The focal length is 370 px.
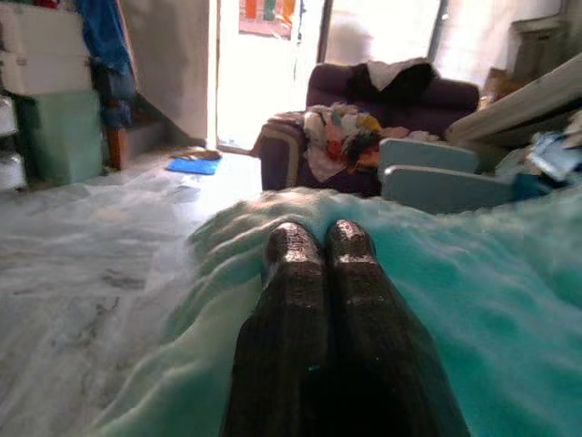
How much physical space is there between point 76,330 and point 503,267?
53.41 inches

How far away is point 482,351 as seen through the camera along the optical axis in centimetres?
9.6

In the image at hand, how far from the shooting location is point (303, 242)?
8.8 centimetres

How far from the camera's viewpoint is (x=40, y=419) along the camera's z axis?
93.3 centimetres

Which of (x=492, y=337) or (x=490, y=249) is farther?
(x=490, y=249)

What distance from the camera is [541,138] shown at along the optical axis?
3.962ft

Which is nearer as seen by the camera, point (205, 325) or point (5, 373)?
point (205, 325)

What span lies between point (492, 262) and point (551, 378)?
5.0cm

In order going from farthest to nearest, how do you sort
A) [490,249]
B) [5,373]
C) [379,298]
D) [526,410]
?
[5,373] > [490,249] > [526,410] > [379,298]

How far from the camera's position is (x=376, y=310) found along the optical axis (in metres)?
0.06

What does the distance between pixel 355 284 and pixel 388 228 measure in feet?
0.19

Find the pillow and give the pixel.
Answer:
[473, 301]

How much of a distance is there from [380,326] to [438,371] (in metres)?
0.01

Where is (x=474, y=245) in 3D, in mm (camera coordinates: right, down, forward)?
(71, 10, 148)

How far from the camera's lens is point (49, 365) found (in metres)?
1.06

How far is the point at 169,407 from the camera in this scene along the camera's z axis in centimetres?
7.9

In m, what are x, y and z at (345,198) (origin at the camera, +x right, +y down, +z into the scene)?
(0.016, -0.007, 0.124)

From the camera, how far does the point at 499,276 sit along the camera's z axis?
131 millimetres
